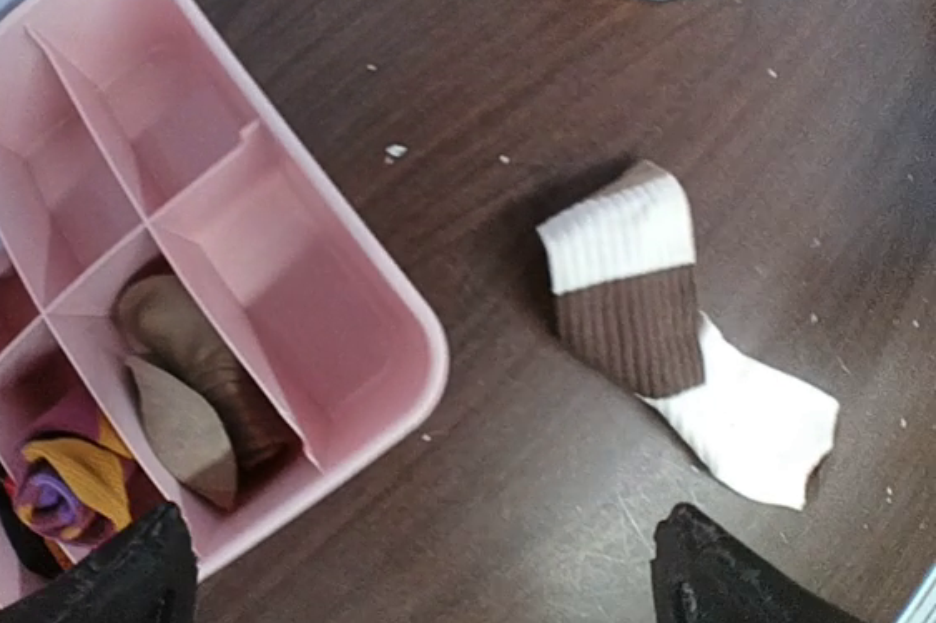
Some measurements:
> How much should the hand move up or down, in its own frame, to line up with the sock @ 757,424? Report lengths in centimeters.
The up/down offset of the sock @ 757,424 from the tool axis, in the gripper's own frame, is 11.4 centimeters down.
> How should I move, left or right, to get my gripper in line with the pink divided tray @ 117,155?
I'm going with left.
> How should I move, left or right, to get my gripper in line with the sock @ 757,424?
I'm going with right.
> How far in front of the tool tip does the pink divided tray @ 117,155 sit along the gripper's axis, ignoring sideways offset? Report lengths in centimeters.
About 14.8 centimeters along the axis.
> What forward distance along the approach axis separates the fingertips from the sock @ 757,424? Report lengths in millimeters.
147 millimeters from the fingertips.
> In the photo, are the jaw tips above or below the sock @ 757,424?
In the photo, the jaw tips are below the sock @ 757,424.
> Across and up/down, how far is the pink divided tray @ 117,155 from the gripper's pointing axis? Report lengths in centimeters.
You'd move 13.2 centimeters to the left and 3.8 centimeters up.
